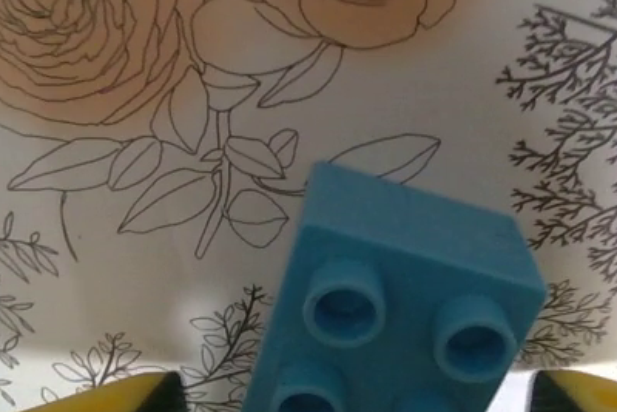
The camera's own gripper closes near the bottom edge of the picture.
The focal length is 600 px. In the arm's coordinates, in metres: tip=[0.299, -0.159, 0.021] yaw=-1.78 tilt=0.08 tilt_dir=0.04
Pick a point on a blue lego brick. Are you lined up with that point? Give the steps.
Blue lego brick: pixel (387, 349)
Going straight down, the gripper lands at: (357, 399)
Gap right in the image ≈ 0.004 m
Gap up in the image ≈ 0.018 m
Image right, in the arm's axes = (cos(yaw), sin(yaw)) = (cos(-1.78), sin(-1.78)) = (-0.208, -0.978)
Image up, in the arm's axes = (-sin(yaw), cos(yaw)) = (0.978, -0.208)
Move = gap right × image right + gap up × image up = 0.004 × (-0.208, -0.978) + 0.018 × (0.978, -0.208) = (0.017, -0.008) m
Target = tip + move = (0.299, -0.159) + (0.017, -0.008) = (0.316, -0.167) m
Distance to move = √(0.017² + (-0.008)²) = 0.019 m
Lined up (within 0.02 m)? 0.019 < 0.02, so yes
